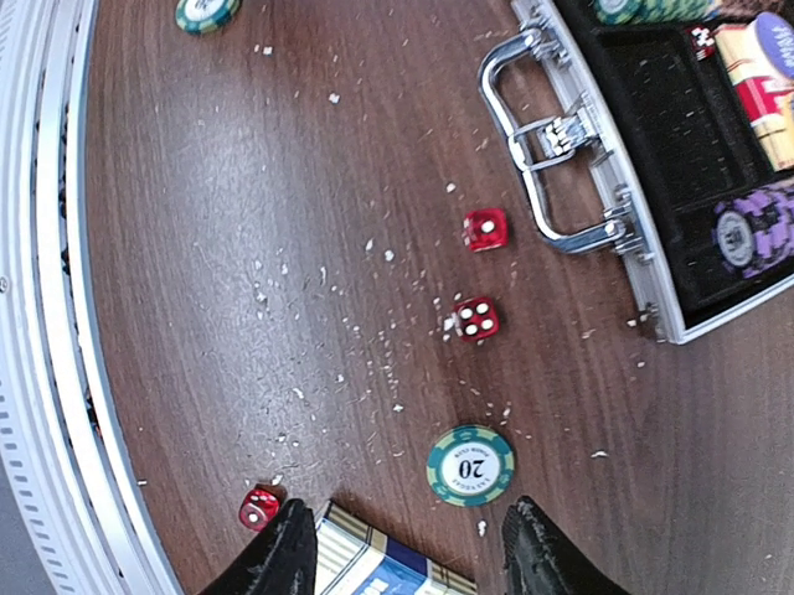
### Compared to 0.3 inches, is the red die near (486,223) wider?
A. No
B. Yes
B

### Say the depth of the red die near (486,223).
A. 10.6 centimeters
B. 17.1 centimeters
B

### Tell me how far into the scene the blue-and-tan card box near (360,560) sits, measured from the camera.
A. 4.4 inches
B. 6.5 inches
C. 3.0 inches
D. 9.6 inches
B

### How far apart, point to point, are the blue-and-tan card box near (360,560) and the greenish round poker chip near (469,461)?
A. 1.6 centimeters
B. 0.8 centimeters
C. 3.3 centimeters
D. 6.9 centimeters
D

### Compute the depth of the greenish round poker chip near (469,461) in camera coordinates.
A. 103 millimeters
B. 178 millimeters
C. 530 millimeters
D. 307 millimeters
B

